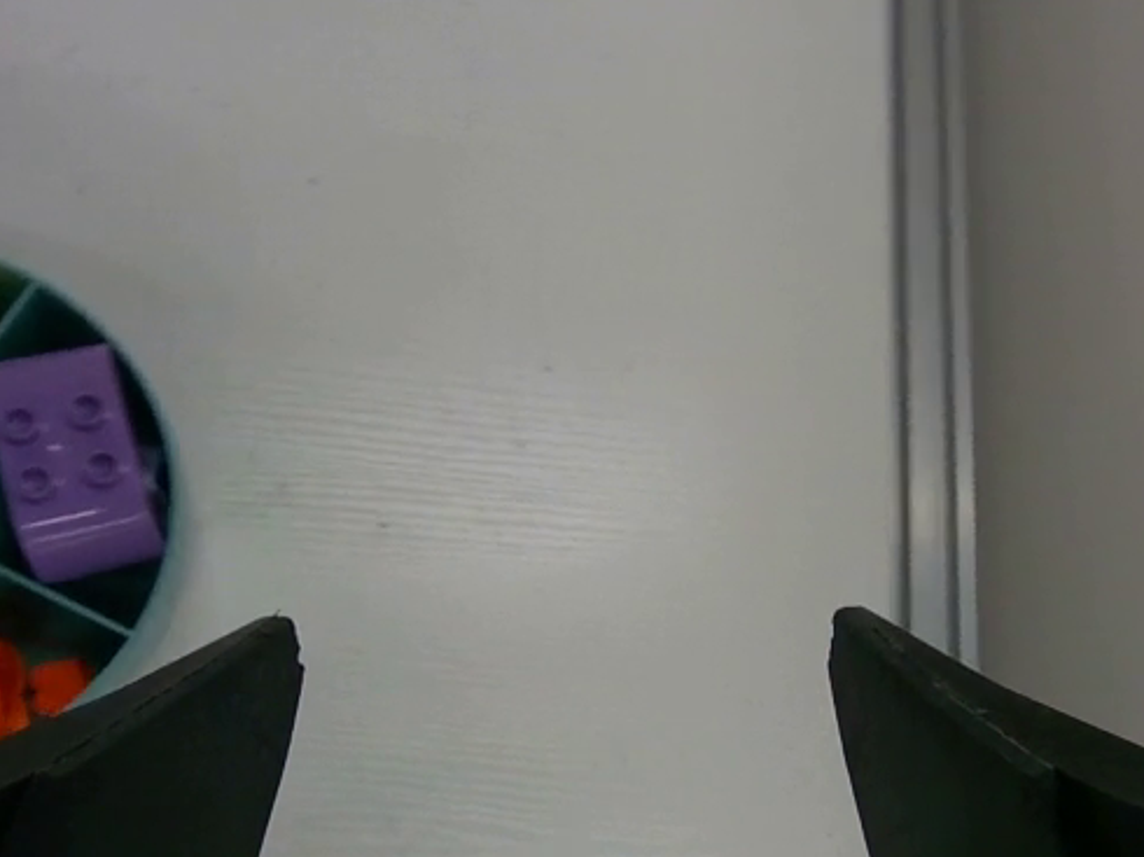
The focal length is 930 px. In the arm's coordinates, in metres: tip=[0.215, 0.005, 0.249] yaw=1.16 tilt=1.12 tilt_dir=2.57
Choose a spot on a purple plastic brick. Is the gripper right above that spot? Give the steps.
Purple plastic brick: at (54, 407)
Spot straight below the gripper: (405, 687)
Offset right in the image ≈ -0.106 m
Offset up in the image ≈ 0.067 m
Image right, in the arm's axes = (cos(yaw), sin(yaw)) = (cos(1.16), sin(1.16)) = (0.399, 0.917)
Image up, in the arm's axes = (-sin(yaw), cos(yaw)) = (-0.917, 0.399)
Move = offset right · image right + offset up · image up = -0.106 · (0.399, 0.917) + 0.067 · (-0.917, 0.399) = (-0.104, -0.070) m
Goal = tip + move = (0.215, 0.005) + (-0.104, -0.070) = (0.111, -0.065) m
Distance to move = √((-0.104)² + (-0.070)²) = 0.125 m
Lined up (within 0.02 m)? 0.125 ≥ 0.02, so no
